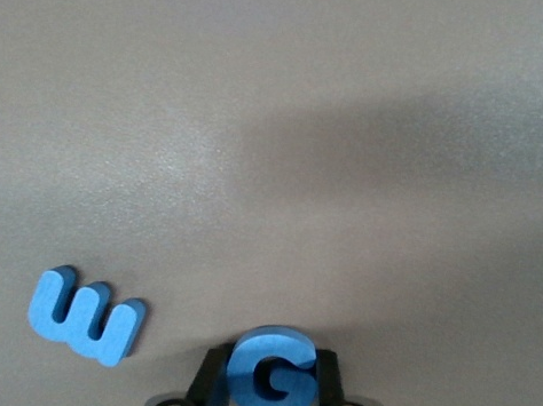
[INFO] sensor-to-pixel [88, 34] distance (centimetres): 15
[INFO] pixel [374, 384] observed depth (centimetres): 15
[INFO] estimated depth of pixel [490, 305] (centimetres): 15
[INFO] camera depth of pixel [219, 108] (centimetres): 15
[INFO] pixel [219, 108] / pixel [40, 25] distance (centimetres): 7
